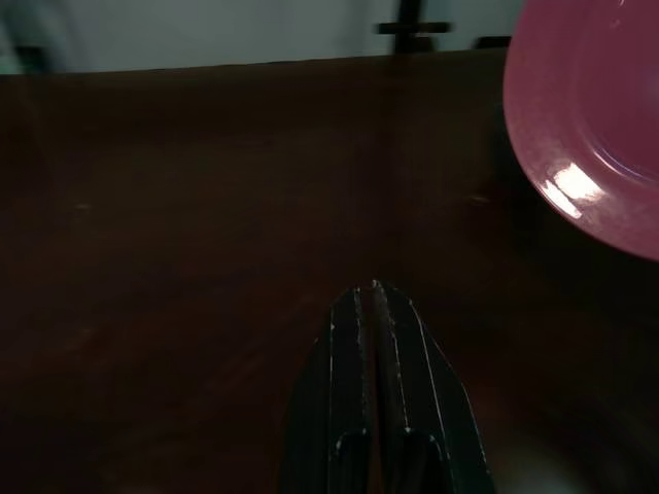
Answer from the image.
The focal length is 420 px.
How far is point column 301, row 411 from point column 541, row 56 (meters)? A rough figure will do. 0.27 meters
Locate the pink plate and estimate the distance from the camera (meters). column 596, row 133, 0.24 meters
